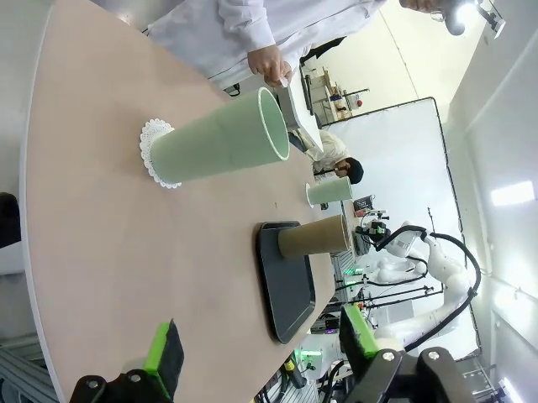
true length of the mint cup seen at (244, 134):
17 cm.
the mint cup seen at (244, 134) width (real):
7 cm.
the tan cup seen at (325, 235) camera depth:
66 cm.
